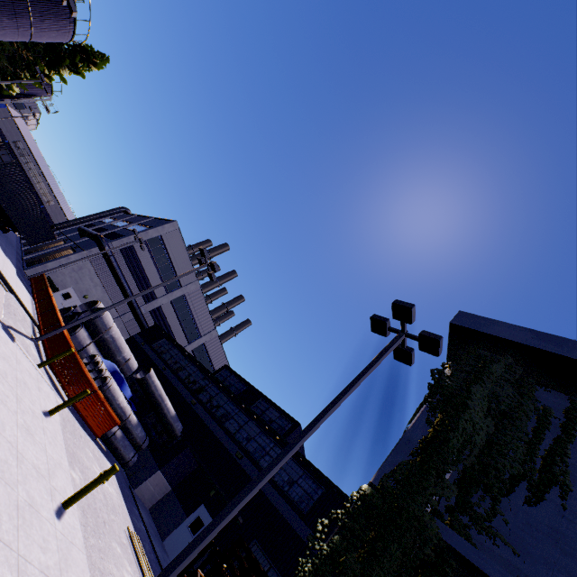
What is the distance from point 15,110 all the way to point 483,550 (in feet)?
326

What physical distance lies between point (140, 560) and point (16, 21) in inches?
1397

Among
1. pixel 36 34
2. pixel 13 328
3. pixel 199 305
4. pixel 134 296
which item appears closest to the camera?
pixel 13 328

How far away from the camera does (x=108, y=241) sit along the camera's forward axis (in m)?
32.4

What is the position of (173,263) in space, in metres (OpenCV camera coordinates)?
(-14.27, -3.08, 35.81)

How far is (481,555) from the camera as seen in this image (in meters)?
4.50

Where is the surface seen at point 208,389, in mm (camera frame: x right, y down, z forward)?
(-6214, 7899, 22469)

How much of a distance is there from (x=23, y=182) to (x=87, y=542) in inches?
1105

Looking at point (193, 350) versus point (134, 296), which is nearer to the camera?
point (134, 296)

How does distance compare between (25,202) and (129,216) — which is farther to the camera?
(129,216)

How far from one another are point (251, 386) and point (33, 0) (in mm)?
33729

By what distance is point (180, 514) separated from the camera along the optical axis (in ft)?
54.6

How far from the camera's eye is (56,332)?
14836mm

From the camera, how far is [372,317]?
10.4 meters

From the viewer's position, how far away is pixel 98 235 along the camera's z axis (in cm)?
2934

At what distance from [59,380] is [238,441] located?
10.2 m

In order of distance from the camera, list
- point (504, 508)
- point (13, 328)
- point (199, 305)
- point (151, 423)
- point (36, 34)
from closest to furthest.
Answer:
1. point (504, 508)
2. point (13, 328)
3. point (151, 423)
4. point (36, 34)
5. point (199, 305)

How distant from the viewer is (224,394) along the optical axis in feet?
70.9

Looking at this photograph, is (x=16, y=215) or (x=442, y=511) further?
(x=16, y=215)

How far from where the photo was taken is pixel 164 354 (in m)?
27.7

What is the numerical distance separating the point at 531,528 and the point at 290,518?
1175 cm

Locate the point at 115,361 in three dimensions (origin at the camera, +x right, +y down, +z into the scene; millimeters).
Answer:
(-13222, 5627, 22094)

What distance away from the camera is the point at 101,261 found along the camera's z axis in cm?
3062
